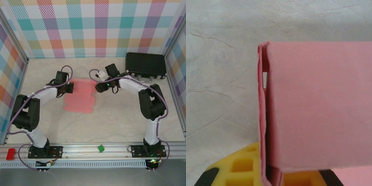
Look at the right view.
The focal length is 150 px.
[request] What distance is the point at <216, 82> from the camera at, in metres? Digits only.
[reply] 0.153
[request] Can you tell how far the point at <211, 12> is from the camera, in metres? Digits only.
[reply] 0.167
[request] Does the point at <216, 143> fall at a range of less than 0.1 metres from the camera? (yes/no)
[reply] No
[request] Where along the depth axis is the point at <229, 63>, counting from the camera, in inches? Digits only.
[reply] 6.3
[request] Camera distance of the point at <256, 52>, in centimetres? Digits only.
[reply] 16.7
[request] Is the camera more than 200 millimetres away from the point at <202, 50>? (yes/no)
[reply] No
